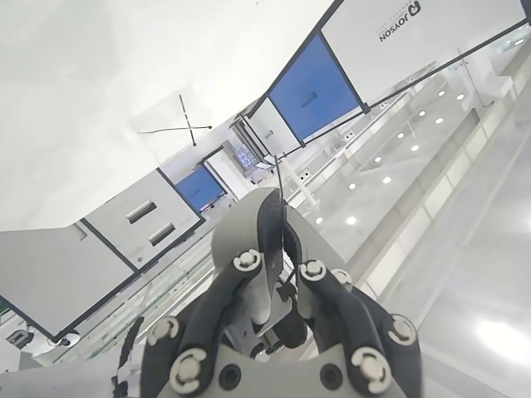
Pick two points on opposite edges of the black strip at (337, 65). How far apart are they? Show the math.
True span ≈ 86.4 cm
Edges: (319, 36), (368, 113)
Span in pixels = sqrt((368 - 319)^2 + (113 - 36)^2) = 91 px
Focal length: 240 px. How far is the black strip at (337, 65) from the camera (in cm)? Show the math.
Depth = focal length * true span / span in pixels = 240 * 86.4 / 91 = 227.9 cm
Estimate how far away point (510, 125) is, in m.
4.392
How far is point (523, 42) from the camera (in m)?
4.663
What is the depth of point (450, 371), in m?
3.145
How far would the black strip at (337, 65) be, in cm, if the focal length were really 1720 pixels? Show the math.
Depth = focal length * true span / span in pixels = 1720 * 86.4 / 91 = 1633.1 cm
